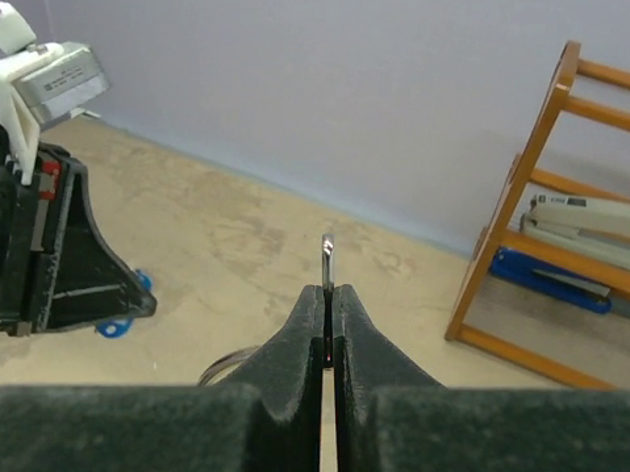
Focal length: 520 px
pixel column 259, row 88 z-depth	718mm.
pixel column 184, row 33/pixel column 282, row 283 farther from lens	Pixel column 184, row 33.
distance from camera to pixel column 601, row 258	453mm.
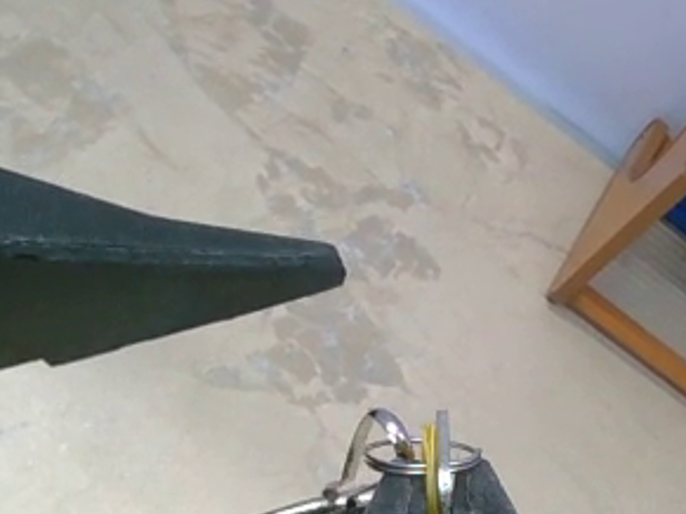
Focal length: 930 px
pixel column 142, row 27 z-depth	624mm.
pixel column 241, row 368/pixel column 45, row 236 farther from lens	Pixel column 241, row 368.
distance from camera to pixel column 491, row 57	723mm.
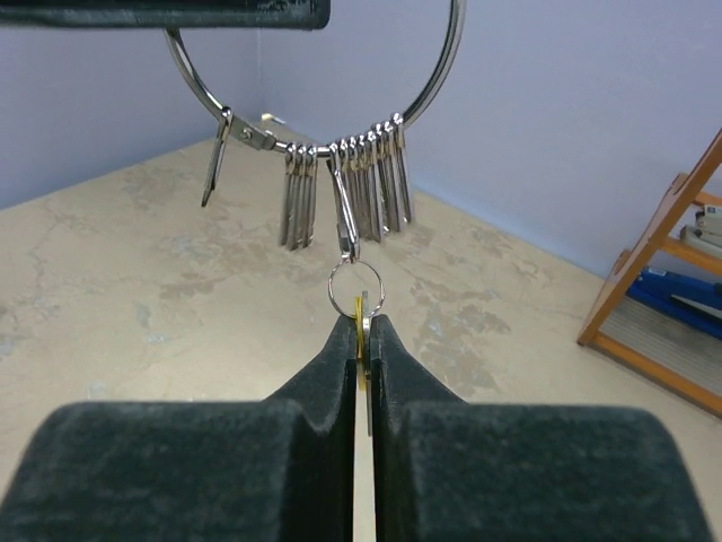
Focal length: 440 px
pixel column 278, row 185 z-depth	692mm.
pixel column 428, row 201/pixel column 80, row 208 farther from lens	Pixel column 428, row 201.
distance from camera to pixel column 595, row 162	580mm.
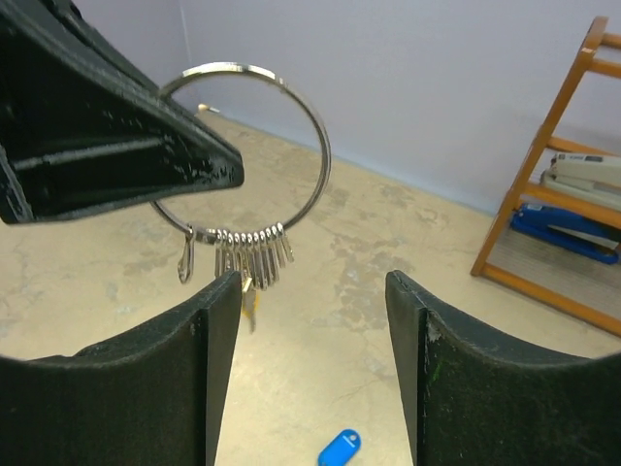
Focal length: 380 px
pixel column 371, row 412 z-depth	391mm.
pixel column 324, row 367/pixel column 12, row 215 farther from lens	Pixel column 324, row 367.
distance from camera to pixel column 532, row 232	591mm.
